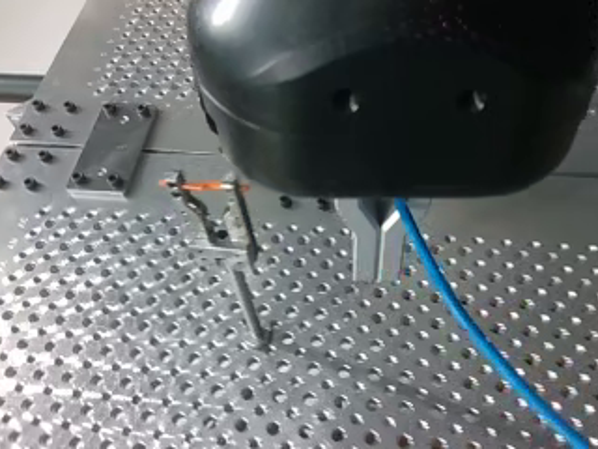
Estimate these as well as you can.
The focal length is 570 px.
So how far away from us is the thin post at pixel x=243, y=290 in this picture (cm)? 33.2
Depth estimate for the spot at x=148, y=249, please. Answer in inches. 17.2
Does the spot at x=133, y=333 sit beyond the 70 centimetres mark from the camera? no
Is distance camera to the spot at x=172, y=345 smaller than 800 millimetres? yes
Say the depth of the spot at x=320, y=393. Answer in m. 0.359
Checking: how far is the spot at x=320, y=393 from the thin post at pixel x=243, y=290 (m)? 0.088
